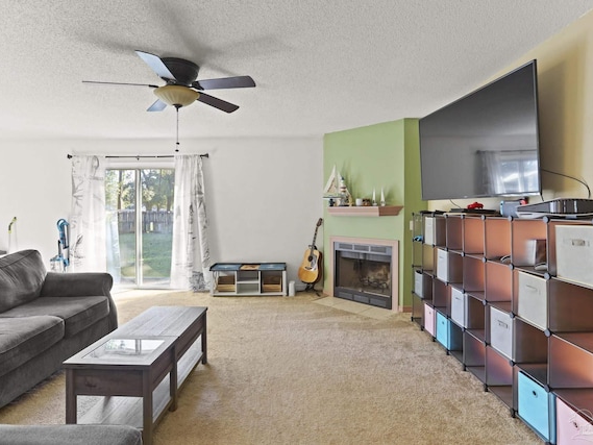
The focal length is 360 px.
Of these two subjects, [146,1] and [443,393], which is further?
[443,393]

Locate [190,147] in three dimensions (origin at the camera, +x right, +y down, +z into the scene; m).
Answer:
(-1.59, -1.12, 5.44)

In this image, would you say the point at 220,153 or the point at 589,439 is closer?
the point at 589,439

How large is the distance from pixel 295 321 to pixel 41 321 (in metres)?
2.32

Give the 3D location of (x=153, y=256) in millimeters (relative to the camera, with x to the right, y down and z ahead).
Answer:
(-2199, 529, 5589)

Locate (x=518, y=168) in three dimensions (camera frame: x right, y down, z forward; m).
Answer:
(1.42, -0.35, 2.35)

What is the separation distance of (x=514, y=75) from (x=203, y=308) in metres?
2.69

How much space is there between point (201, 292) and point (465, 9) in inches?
181

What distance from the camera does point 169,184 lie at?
220 inches

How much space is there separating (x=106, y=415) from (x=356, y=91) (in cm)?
307

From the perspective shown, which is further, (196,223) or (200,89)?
(196,223)

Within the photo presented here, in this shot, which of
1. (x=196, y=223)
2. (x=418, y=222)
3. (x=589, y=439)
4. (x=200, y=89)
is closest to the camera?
(x=589, y=439)

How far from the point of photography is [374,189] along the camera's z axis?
4601 mm

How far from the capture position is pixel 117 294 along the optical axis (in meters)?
5.25

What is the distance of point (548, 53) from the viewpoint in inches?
93.9

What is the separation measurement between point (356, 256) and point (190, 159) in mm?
2801

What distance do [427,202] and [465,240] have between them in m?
1.49

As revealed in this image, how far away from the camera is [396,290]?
437cm

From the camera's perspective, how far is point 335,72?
2866 millimetres

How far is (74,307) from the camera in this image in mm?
2868

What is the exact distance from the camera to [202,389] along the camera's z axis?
8.08 ft

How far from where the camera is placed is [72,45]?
2.37 metres

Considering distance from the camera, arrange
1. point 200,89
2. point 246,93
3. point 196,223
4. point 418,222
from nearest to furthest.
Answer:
point 200,89
point 246,93
point 418,222
point 196,223
